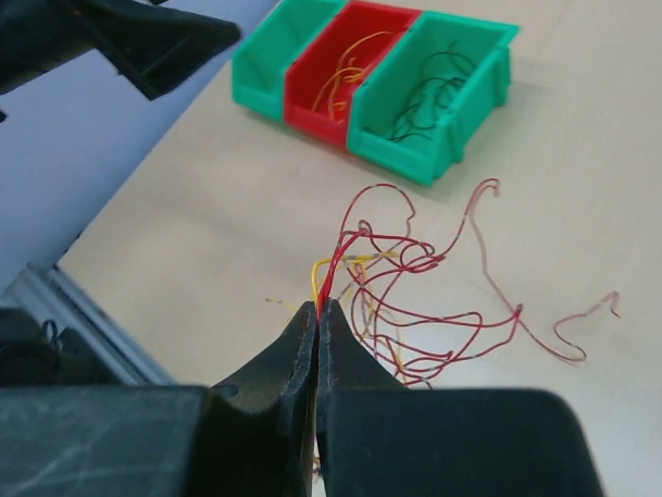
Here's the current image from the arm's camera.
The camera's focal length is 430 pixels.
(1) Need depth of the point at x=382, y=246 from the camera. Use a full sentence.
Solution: The range from the camera to the point at x=382, y=246 is 468 mm.
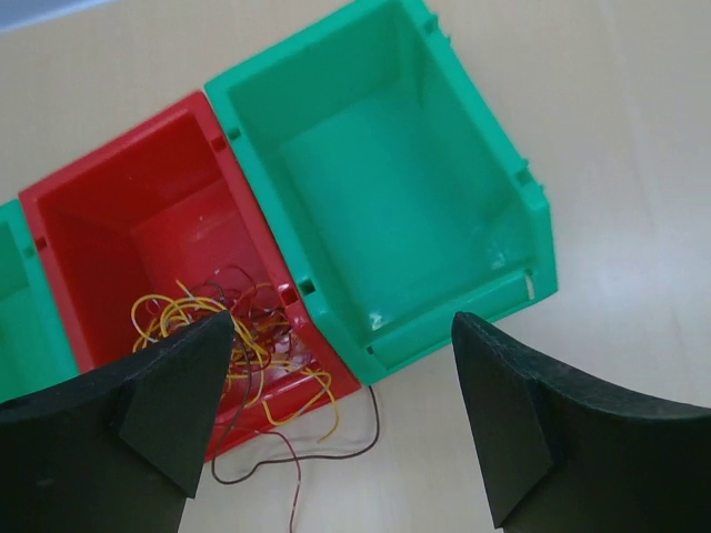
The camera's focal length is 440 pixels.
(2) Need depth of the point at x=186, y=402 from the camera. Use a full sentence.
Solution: The range from the camera to the point at x=186, y=402 is 112 mm.
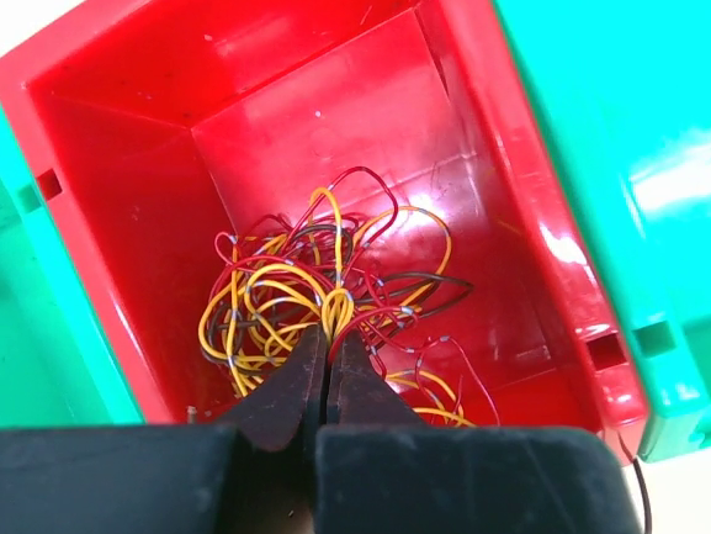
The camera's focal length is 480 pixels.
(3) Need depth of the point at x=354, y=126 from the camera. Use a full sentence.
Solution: The range from the camera to the point at x=354, y=126 is 184 mm.
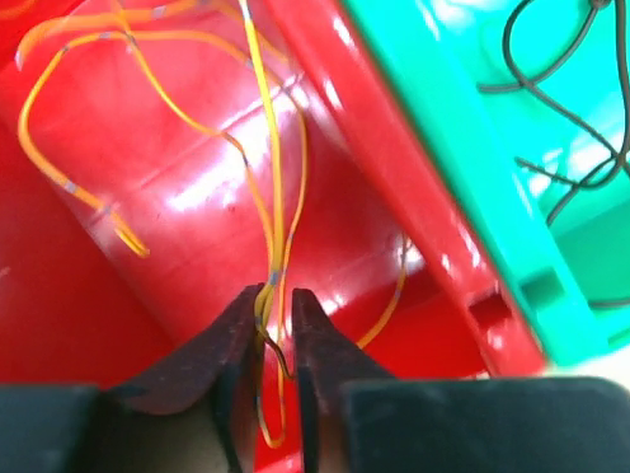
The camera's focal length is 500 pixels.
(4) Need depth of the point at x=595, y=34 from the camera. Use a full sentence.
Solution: The range from the camera to the point at x=595, y=34 is 147 mm.
